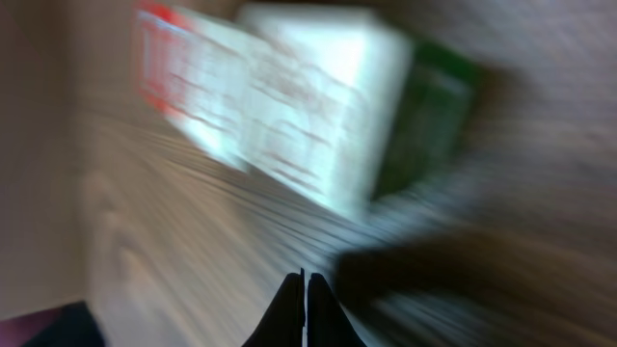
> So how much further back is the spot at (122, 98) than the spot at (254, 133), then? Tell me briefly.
I'd say 0.167 m.
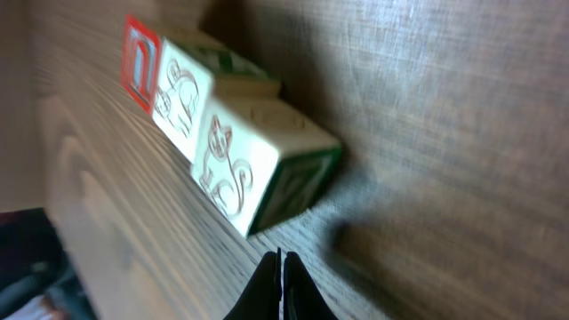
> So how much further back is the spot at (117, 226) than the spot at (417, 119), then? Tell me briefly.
I'd say 0.173 m.
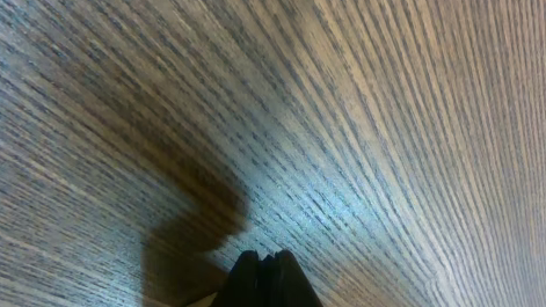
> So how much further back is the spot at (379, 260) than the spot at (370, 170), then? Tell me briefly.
I'd say 0.026 m.
